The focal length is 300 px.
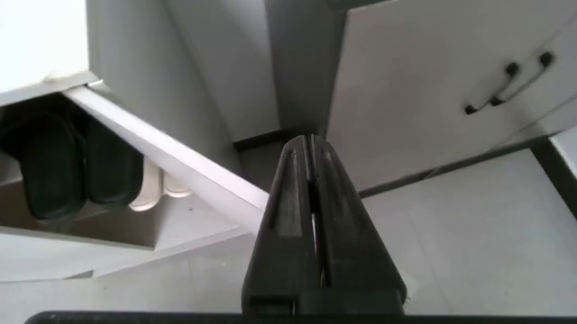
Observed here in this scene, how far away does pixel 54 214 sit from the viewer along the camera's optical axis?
1.254ft

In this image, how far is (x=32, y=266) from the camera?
0.639 m

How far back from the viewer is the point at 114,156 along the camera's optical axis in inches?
15.82

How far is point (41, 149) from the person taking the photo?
0.399 meters

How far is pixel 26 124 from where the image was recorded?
40.6 cm

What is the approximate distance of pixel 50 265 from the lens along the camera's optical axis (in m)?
0.675

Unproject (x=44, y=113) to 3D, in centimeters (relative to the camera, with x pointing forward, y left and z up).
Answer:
(40.7, 33.9, 6.6)

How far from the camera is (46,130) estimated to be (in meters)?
0.402

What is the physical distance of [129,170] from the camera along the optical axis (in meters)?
0.401
